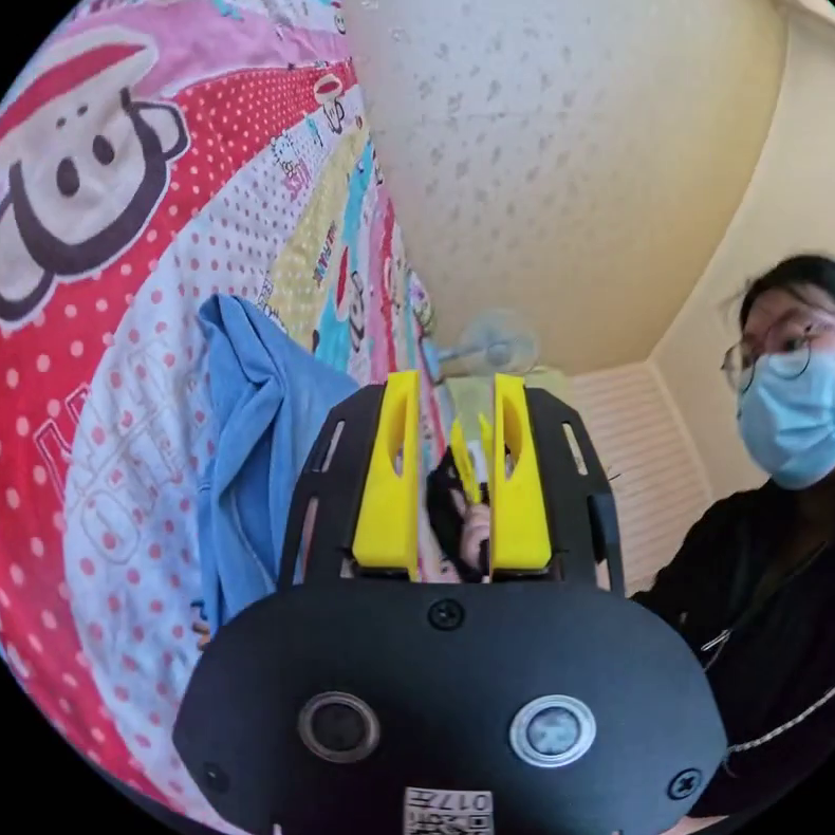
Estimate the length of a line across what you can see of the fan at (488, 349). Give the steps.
True span ≈ 33.6 cm
Endpoints: (488, 311), (488, 375)
Span in pixels = 375 - 311 = 64 px
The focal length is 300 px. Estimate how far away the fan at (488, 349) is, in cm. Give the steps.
Distance = focal length * true span / span in pixels = 300 * 33.6 / 64 = 157.5 cm
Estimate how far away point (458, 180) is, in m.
1.173
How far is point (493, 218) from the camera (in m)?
1.375
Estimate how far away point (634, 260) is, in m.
1.702
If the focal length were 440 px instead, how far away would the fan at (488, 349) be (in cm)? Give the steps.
Distance = focal length * true span / span in pixels = 440 * 33.6 / 64 = 231.0 cm
